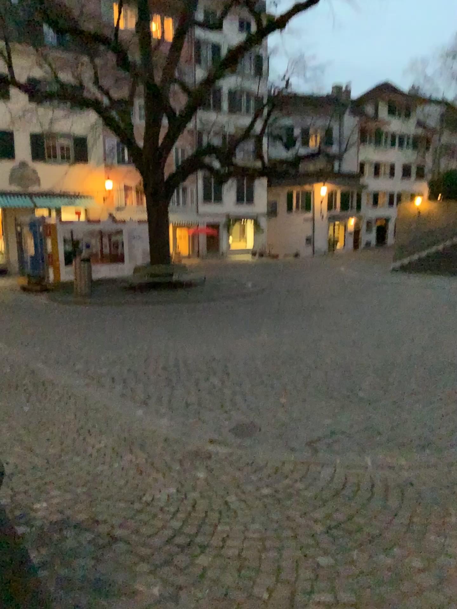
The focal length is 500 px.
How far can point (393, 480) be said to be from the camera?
3.39 meters

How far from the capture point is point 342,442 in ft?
13.4

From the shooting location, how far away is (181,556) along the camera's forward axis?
243 centimetres

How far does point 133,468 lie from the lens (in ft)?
11.7

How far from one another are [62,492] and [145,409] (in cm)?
185

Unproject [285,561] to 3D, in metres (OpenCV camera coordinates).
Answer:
(0.28, 1.27, 2.42)

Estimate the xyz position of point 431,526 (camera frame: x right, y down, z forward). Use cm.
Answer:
(113, 127, 280)

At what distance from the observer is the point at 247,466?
12.0ft

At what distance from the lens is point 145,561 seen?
2.37 metres

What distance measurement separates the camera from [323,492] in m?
3.23

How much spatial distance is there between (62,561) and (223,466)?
59.9 inches

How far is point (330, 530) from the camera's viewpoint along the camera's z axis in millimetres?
2742

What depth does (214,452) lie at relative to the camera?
394 centimetres

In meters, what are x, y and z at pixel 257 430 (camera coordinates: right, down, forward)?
(0.26, 1.16, 4.39)
